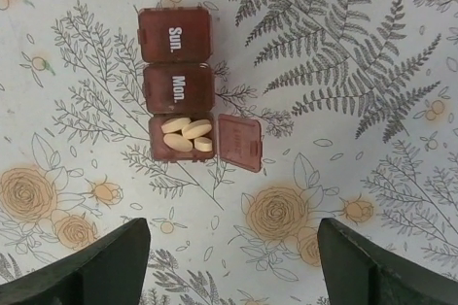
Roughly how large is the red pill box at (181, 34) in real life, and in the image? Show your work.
Physical span ≈ 3.9 cm
Opposite edges: (138, 34), (210, 34)
Apparent span = 210 - 138 = 72 px
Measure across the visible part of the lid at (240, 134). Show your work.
Physical span ≈ 2.6 cm
Opposite edges: (240, 118), (240, 166)
Apparent span = 166 - 118 = 48 px
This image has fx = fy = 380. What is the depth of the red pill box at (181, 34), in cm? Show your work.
Distance from the camera = focal length × physical span / apparent span = 380 × 3.9 / 72 = 20.6 cm
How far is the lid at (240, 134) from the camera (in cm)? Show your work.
Distance from the camera = focal length × physical span / apparent span = 380 × 2.6 / 48 = 20.6 cm
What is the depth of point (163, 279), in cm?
27.9
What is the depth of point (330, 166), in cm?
25.5
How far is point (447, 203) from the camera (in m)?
0.264
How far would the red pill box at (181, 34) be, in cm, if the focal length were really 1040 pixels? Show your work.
Distance from the camera = focal length × physical span / apparent span = 1040 × 3.9 / 72 = 56.3 cm
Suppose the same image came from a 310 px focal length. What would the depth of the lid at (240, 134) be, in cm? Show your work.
Distance from the camera = focal length × physical span / apparent span = 310 × 2.6 / 48 = 16.8 cm
